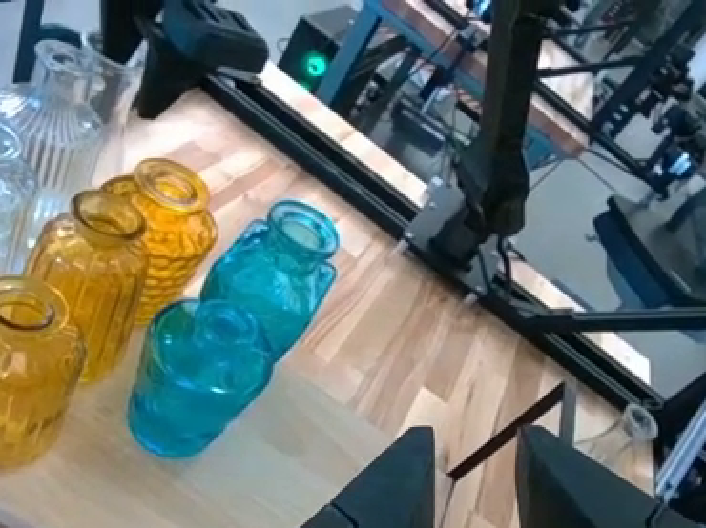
If the photo were cut along a vertical line running between the amber-yellow vase at pixel x=163, y=187 and the amber vase at pixel x=6, y=345, which piece would hold the amber vase at pixel x=6, y=345, the right or left one?
Answer:
Left.
From the camera's viewpoint, on which side of the amber vase at pixel x=6, y=345 is the amber-yellow vase at pixel x=163, y=187 located: right or left?
Answer:
Right.
